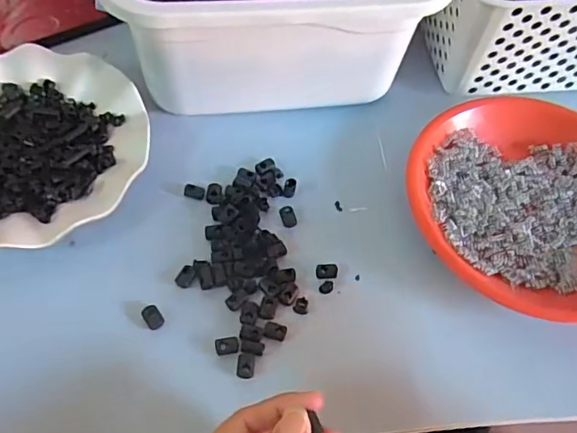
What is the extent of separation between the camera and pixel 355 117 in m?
0.464

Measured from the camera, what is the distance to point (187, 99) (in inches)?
16.40

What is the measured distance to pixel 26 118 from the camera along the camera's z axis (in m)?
0.410

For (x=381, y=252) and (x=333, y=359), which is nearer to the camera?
(x=333, y=359)

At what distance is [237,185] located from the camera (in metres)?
0.410

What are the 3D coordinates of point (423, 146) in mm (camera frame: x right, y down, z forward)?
(108, -56, 424)

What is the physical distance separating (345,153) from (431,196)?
3.20 inches

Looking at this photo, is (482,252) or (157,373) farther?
(482,252)

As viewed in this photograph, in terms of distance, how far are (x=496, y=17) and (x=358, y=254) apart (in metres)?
0.203

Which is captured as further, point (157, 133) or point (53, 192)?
point (157, 133)

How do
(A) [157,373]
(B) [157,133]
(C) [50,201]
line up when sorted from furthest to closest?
(B) [157,133] > (C) [50,201] > (A) [157,373]

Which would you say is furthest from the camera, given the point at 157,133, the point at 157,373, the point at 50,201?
the point at 157,133

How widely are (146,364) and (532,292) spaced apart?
270 mm

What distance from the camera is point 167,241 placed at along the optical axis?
37.9cm

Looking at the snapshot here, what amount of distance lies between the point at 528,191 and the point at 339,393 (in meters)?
0.222

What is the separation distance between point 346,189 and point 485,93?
16.0 cm

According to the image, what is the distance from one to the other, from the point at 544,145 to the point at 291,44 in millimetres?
231

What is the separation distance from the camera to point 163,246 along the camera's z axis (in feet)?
1.234

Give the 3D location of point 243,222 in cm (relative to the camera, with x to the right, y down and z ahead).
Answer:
(-3.3, 0.4, 39.1)

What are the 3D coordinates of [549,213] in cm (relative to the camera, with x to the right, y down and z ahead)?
(20.3, -0.2, 41.5)

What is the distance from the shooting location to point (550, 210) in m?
0.416

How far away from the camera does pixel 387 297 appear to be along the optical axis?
38.0 cm

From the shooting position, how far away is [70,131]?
1.349 ft
